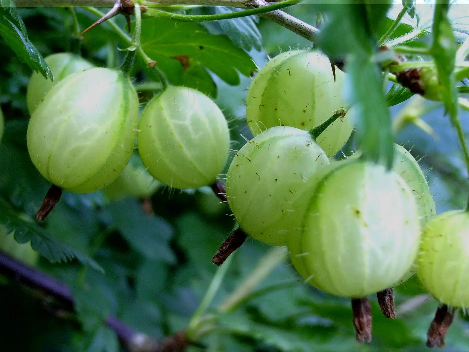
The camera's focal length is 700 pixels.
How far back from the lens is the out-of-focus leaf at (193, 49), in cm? About 14.5 centimeters.
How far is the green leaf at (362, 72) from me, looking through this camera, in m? About 0.083 meters.
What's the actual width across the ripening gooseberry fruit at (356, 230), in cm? About 1.8 centimeters.
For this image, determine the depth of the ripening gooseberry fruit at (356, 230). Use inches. About 3.6 inches.
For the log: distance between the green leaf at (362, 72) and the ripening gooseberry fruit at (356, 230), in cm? About 2.2 centimeters.
